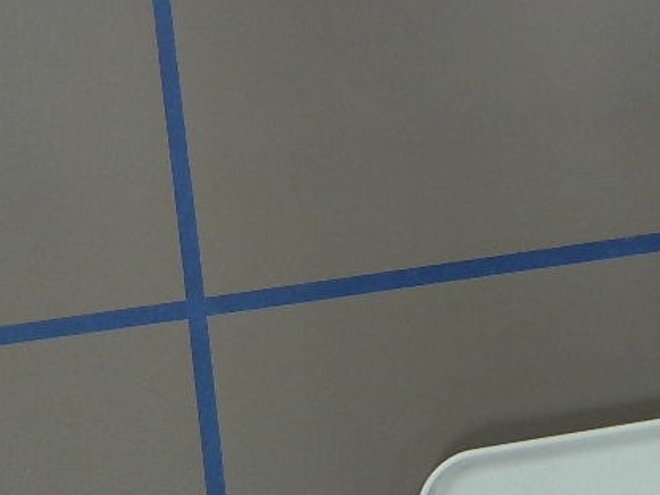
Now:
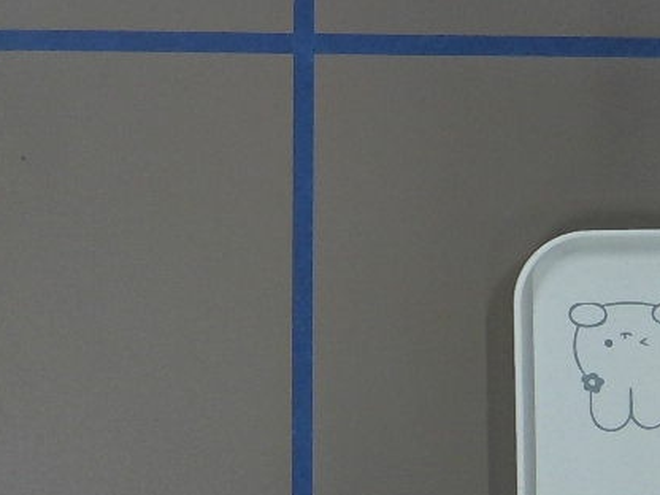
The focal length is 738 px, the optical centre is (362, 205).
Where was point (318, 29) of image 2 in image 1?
[207, 293]
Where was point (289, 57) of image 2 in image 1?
[185, 323]
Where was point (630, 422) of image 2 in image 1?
out of view
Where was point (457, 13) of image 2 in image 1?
[330, 259]
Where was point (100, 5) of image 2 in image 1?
[14, 300]
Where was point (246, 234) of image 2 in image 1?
[164, 492]
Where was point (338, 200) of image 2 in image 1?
[245, 448]
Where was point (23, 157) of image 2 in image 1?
out of view
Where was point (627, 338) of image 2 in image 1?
out of view
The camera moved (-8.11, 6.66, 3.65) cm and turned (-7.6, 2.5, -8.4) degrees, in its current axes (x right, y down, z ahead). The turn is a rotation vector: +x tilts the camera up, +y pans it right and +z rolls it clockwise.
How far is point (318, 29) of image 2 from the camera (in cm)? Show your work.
Match in image 1: (207, 293)
Lens distortion: small
With the camera's turn undone = (207, 293) rotated by (7.6, -2.5, 8.4) degrees = (170, 169)
Parallax in x = 170 - 318 = -148 px
Pixels from centre = 170 - 362 = -192 px
Depth = (focal length * move right - pixels from centre * move ahead) / parallax = (738 * (-8.11) - (-192) * 3.65) / (-148) = (-5985.18 - (-700.8)) / (-148) = -5284.38 / (-148) = 35.7 cm
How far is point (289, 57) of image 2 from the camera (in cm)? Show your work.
Match in image 1: (185, 323)
Lens distortion: small
With the camera's turn undone = (185, 323) rotated by (7.6, -2.5, 8.4) degrees = (144, 196)
Parallax in x = 144 - 289 = -145 px
Pixels from centre = 144 - 362 = -218 px
Depth = (focal length * move right - pixels from centre * move ahead) / parallax = (738 * (-8.11) - (-218) * 3.65) / (-145) = (-5985.18 - (-795.7)) / (-145) = -5189.48 / (-145) = 35.8 cm
